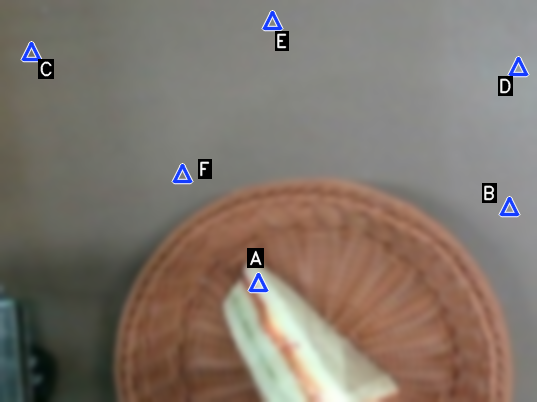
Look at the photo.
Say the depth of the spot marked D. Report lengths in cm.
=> 51.7 cm
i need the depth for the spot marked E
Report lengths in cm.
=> 54.5 cm
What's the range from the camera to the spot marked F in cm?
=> 56.8 cm
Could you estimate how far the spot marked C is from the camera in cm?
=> 57.9 cm
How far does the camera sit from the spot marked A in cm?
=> 51.3 cm
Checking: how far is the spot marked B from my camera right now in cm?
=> 52.7 cm
